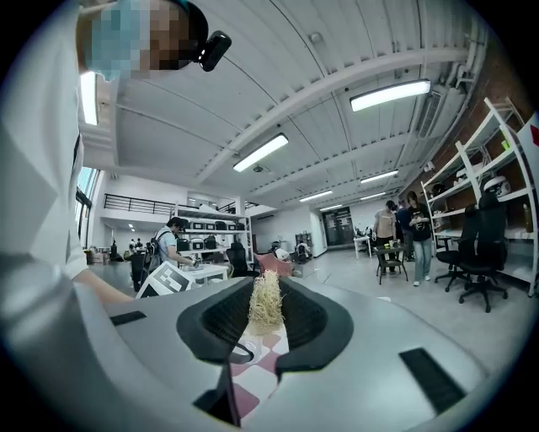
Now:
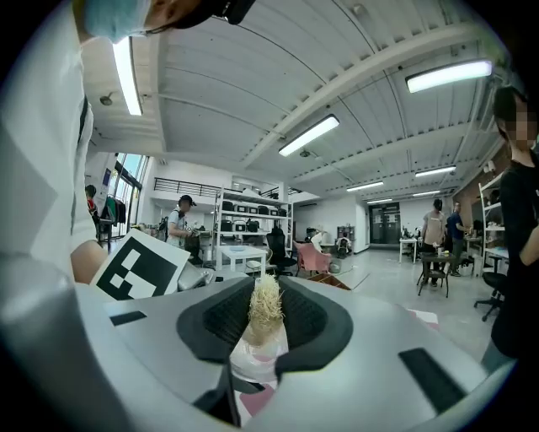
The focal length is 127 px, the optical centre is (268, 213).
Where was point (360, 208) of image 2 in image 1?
[314, 216]
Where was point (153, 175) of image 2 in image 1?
[104, 192]
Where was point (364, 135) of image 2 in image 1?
[312, 151]
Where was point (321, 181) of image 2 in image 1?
[275, 194]
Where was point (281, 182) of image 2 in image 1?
[238, 197]
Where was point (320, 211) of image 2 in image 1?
[277, 222]
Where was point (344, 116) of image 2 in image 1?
[293, 134]
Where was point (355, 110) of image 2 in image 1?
[304, 128]
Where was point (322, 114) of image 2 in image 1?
[273, 132]
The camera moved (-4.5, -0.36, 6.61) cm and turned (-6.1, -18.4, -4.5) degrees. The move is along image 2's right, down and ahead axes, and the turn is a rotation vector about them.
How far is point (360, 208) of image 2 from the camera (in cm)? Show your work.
Same point in image 1: (314, 216)
Lens distortion: too large to triangulate
Depth by eye: about 495.7 cm
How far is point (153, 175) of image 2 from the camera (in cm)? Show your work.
Same point in image 1: (104, 192)
Lens distortion: too large to triangulate
Depth by eye: about 584.3 cm
